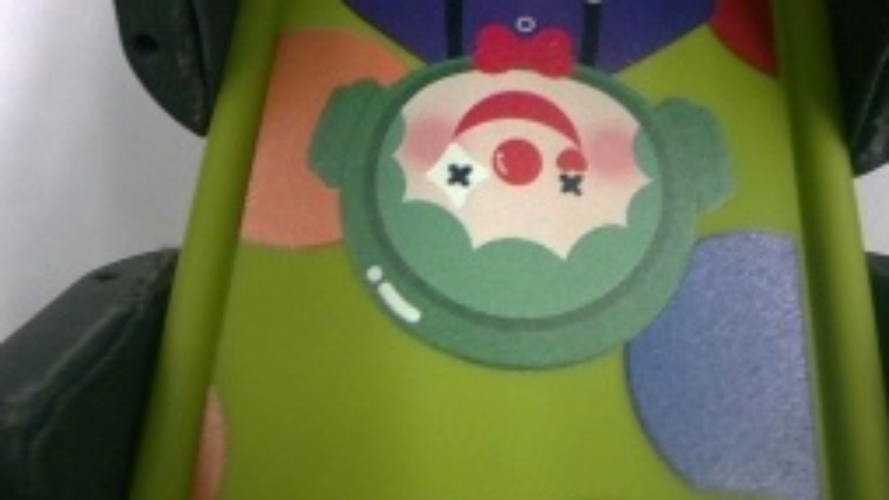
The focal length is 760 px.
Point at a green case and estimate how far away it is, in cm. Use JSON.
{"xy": [519, 396], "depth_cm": 7.3}
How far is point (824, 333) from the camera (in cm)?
7.4
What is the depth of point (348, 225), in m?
0.080
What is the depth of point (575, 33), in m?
0.088
